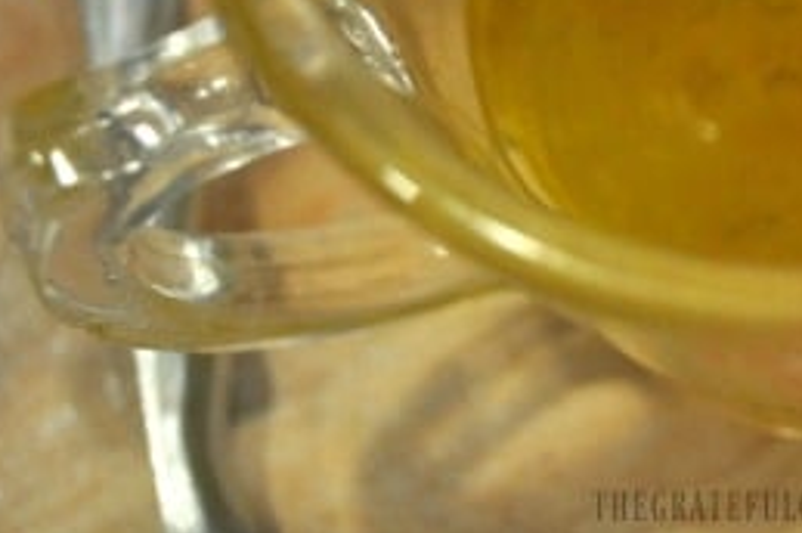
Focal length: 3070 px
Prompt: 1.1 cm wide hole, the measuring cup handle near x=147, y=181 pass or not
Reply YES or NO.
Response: NO

